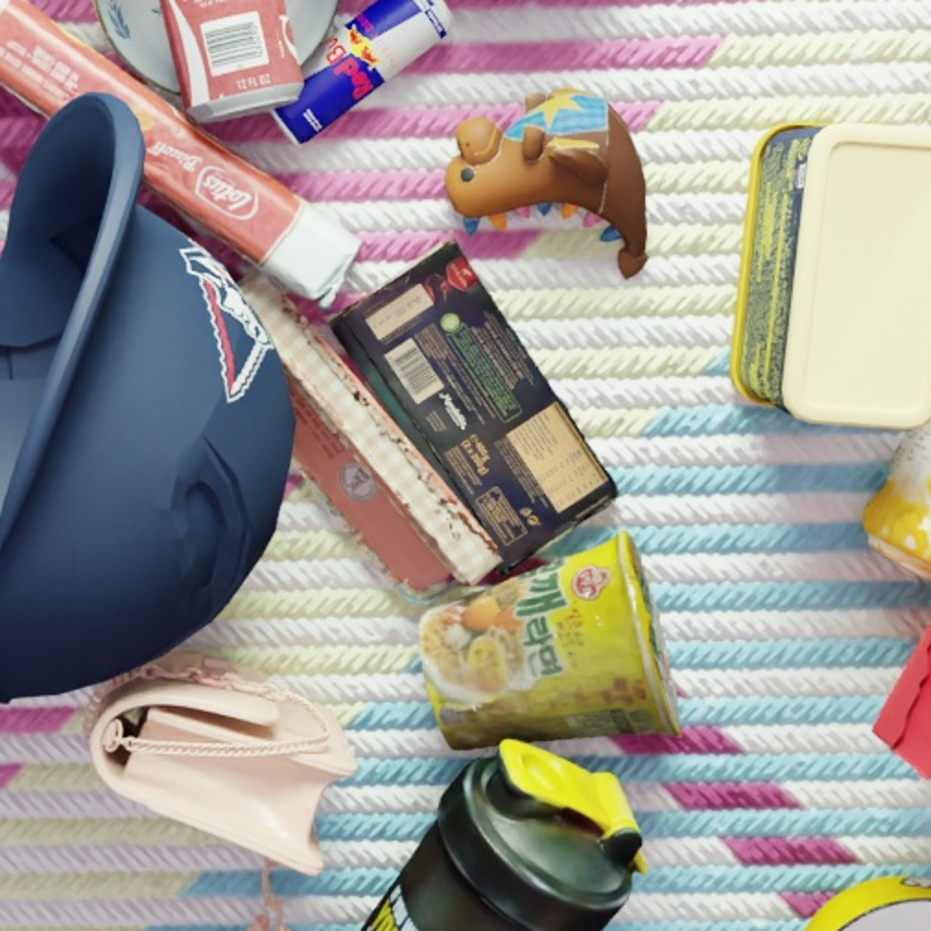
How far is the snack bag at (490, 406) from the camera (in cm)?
82.0
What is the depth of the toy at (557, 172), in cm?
79.8
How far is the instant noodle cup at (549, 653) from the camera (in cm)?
80.5
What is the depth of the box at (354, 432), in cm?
80.8
